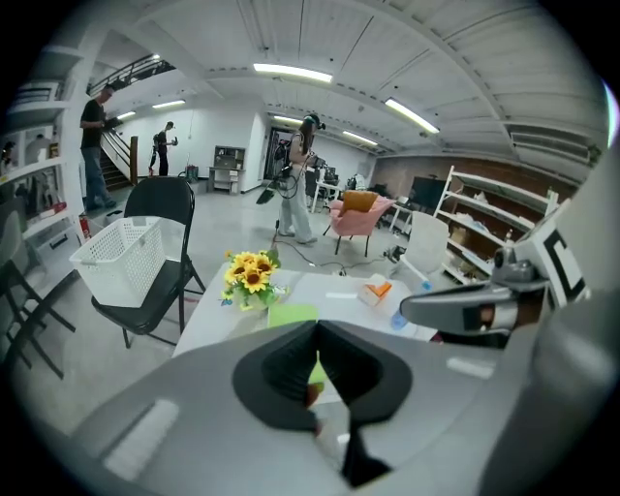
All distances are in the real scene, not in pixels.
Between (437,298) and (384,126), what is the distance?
16.547 ft

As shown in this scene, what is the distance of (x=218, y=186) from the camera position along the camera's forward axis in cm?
349.3

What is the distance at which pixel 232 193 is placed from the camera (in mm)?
3501

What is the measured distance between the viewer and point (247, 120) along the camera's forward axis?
291.1 cm

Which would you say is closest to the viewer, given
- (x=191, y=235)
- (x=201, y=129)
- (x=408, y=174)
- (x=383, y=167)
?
(x=191, y=235)

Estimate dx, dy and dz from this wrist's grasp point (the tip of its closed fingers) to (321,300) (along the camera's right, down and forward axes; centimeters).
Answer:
(1.7, 15.8, 44.8)

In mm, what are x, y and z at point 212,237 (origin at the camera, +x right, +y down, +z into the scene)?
(-1229, -116, 1550)

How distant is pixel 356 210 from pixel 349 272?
0.72 m

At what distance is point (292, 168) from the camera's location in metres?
1.53

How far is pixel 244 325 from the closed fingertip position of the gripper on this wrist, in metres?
0.40

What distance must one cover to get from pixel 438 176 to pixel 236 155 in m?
5.34

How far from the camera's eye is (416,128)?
2.33 metres

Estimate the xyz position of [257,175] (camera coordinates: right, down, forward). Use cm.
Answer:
(-205.1, -256.1, 471.5)

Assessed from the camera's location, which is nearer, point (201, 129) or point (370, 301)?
point (370, 301)

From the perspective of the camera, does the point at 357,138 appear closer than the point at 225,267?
No

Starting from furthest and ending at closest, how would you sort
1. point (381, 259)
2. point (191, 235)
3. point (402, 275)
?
point (381, 259) → point (191, 235) → point (402, 275)

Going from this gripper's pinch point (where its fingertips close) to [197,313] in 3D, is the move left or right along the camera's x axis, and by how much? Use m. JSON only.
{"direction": "left", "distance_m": 0.375}

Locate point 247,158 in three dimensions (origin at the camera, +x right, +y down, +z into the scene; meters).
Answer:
(-1.817, -2.415, 3.393)

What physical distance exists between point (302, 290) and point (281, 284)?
91mm

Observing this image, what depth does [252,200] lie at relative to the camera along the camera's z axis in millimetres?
3431

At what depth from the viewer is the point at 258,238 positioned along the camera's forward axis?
1.78 meters

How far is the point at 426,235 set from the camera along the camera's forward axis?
2.957ft

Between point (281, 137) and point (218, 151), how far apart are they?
305.6 cm

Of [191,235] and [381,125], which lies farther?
[381,125]

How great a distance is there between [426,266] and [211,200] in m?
3.90

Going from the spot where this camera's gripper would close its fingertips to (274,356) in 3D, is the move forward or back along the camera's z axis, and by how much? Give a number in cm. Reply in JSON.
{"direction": "back", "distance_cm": 4.1}

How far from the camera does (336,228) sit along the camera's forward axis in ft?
6.14
